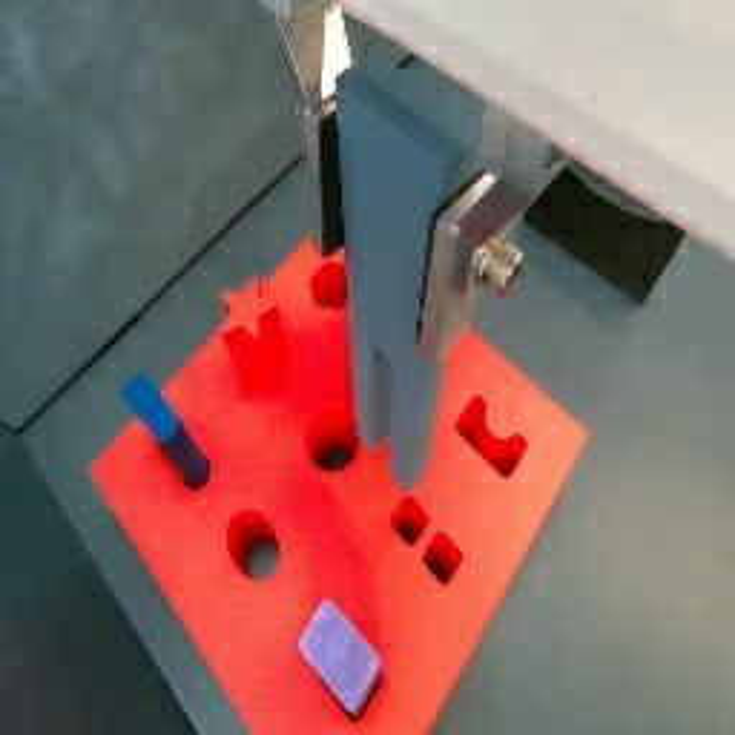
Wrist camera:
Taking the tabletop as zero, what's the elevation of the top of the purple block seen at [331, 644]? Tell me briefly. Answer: It reaches 10.1 cm.
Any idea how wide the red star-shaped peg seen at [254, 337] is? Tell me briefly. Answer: About 3.6 cm across.
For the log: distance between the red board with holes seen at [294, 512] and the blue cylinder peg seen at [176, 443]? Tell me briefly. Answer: Around 7.5 cm, point to point.
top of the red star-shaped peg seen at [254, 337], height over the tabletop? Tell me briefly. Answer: It reaches 10.1 cm.
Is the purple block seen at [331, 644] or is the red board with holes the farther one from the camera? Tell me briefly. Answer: That would be the red board with holes.
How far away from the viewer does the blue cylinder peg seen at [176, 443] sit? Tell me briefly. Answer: Approximately 24.7 cm.
